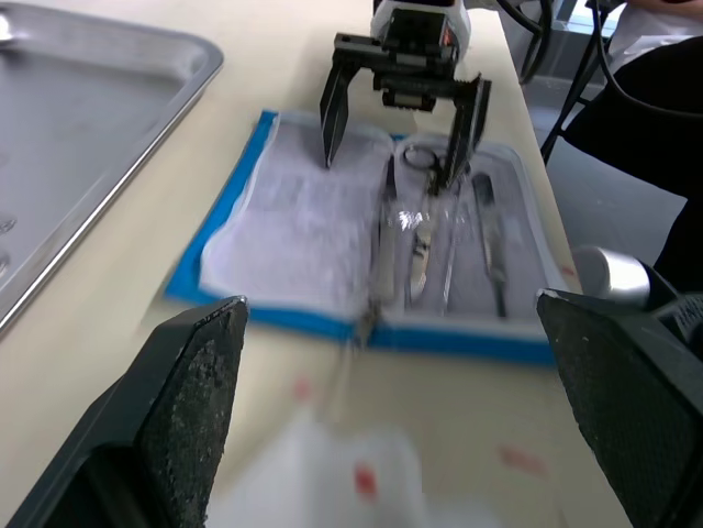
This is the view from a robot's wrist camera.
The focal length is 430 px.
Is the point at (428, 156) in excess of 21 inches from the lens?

No

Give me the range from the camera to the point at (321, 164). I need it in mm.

258 millimetres

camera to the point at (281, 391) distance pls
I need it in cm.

16.6 centimetres

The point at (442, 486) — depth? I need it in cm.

14.9 centimetres

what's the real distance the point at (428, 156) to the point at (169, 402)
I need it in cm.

23.8 centimetres

